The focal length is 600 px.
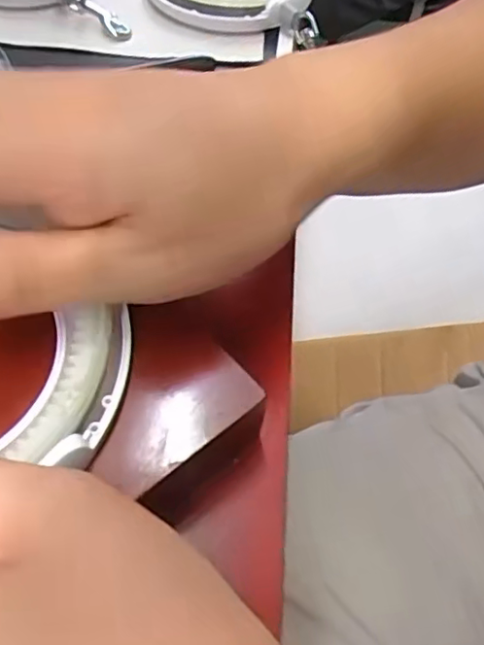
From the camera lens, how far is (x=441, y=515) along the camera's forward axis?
380 mm

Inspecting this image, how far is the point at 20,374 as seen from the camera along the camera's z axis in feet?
0.677

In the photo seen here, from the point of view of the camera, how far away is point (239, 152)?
170mm

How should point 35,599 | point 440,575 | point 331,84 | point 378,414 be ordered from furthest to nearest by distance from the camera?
point 378,414, point 440,575, point 331,84, point 35,599

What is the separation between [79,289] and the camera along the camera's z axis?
16.7cm

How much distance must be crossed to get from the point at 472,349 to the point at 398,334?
10.4 centimetres

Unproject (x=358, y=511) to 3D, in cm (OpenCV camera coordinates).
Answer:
(7.3, 12.0, 39.0)

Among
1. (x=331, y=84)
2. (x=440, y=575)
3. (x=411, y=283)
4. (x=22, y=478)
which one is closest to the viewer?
(x=22, y=478)

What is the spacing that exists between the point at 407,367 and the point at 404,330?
0.052m

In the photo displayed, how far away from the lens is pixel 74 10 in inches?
17.26

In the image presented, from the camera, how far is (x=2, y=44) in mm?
411

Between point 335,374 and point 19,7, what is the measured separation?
576 mm

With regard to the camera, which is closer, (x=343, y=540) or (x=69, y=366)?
(x=69, y=366)

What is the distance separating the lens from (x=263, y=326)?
232 millimetres

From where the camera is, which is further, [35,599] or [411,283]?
[411,283]

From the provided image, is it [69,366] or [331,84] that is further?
[331,84]

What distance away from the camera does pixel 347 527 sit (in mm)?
382

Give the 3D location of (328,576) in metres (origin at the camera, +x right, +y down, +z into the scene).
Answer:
(0.050, 0.148, 0.359)

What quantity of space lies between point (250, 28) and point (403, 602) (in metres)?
0.398

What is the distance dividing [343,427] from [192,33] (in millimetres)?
312

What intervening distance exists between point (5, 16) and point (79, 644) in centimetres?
46.2

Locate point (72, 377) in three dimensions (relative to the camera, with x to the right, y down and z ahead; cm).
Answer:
(-4.9, 1.6, 17.2)

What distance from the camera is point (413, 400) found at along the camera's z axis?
0.442 metres
